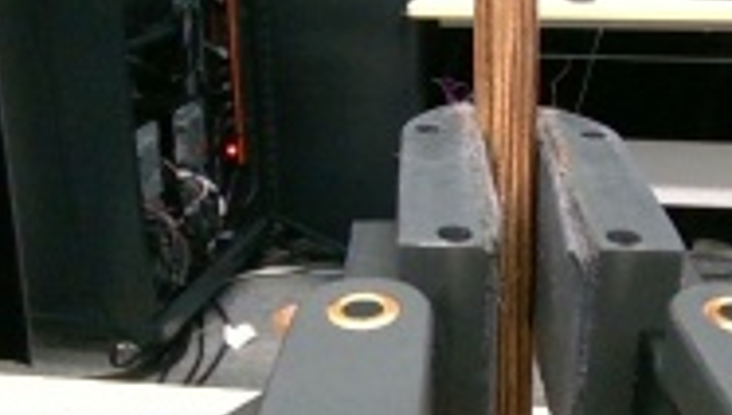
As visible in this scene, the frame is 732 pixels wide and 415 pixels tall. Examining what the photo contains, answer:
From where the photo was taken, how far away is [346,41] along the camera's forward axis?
1.763 meters

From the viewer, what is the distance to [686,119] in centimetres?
187.4

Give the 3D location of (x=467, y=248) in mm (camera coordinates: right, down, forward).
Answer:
(9, 4, 78)

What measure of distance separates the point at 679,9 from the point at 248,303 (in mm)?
1151

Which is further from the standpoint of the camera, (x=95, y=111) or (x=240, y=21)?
(x=240, y=21)

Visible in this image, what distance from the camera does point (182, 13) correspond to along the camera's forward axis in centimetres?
198.2

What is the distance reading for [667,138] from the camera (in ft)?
6.217

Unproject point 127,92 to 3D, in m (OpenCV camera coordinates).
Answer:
(-0.423, -0.209, 1.547)

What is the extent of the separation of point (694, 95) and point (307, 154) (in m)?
0.895

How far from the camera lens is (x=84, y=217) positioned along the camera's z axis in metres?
1.651

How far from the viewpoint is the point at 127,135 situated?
1.579 meters

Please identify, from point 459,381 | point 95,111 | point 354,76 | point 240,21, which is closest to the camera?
point 459,381

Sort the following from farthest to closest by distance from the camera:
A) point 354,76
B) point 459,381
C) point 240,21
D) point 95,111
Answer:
point 240,21 → point 354,76 → point 95,111 → point 459,381

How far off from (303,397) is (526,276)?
4.2cm

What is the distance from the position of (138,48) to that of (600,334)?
1.758 metres

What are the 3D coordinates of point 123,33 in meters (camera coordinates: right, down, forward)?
(-0.423, -0.308, 1.514)

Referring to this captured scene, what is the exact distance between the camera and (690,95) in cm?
185.2

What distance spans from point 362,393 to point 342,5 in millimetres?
1733

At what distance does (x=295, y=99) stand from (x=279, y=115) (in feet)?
0.287

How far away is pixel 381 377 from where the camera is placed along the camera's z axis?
2.53 inches

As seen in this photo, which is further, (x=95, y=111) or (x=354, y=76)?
(x=354, y=76)

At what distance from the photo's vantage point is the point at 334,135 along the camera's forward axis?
189.0 cm
